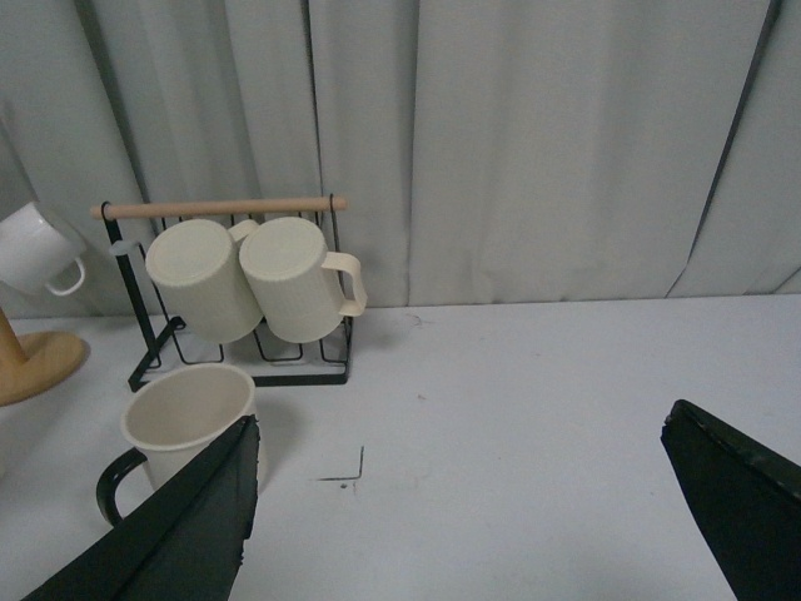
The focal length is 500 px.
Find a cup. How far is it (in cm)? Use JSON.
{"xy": [290, 268], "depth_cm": 41.3}
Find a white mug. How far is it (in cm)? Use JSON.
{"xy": [193, 266], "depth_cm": 41.6}
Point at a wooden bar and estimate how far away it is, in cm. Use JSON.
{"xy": [318, 203], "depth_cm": 48.0}
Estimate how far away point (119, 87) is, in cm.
48.4
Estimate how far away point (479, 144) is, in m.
0.503
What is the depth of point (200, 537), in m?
0.076
